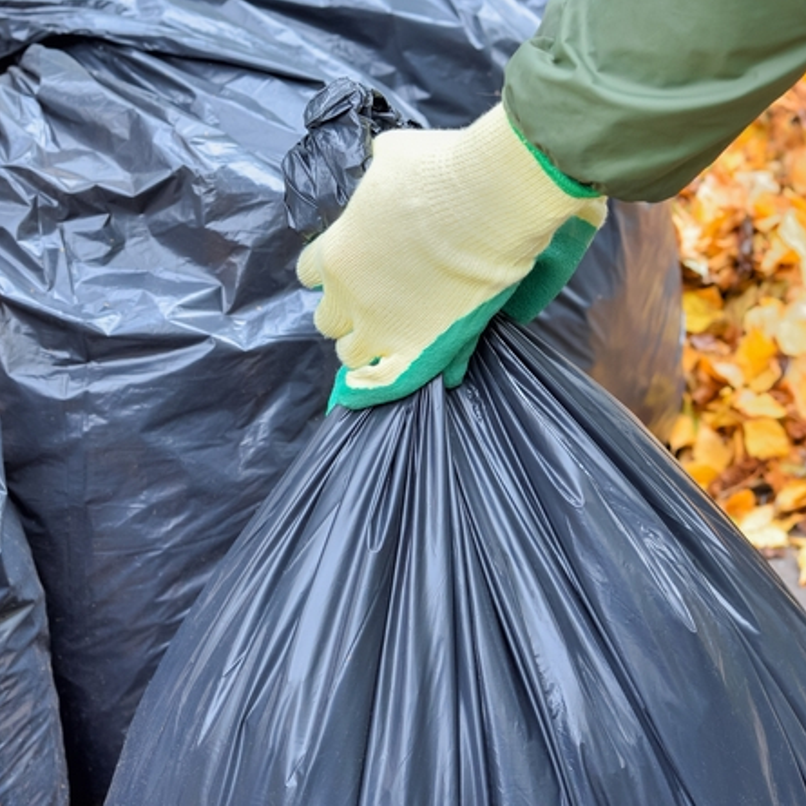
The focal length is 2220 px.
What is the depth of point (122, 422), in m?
1.251
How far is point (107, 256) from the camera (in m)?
1.270
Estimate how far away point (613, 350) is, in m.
1.426
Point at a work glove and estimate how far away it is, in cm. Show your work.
Position in the image: (441, 254)
Endpoints: (332, 392), (549, 160)
Apparent size = √((549 - 332)² + (392 - 160)²) = 318 px
Actual size ≈ 14.8 cm
Distance = focal length × actual size / apparent size = 2220 × 14.8 / 318 = 103.3 cm
